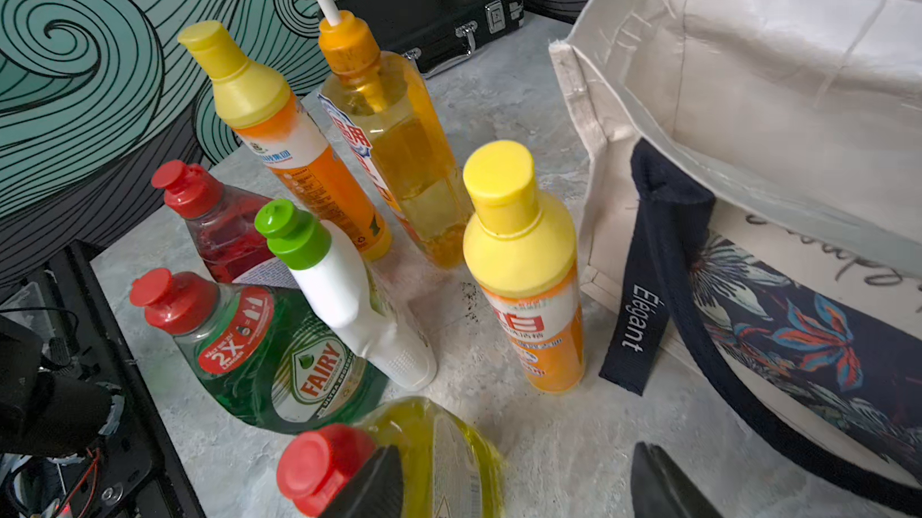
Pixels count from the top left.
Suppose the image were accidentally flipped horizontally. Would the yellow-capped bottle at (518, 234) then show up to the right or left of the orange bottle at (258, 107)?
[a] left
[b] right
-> a
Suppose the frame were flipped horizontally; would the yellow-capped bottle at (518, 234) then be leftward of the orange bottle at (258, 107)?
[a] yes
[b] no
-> a
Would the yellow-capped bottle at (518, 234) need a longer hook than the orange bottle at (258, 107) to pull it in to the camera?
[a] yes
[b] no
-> b
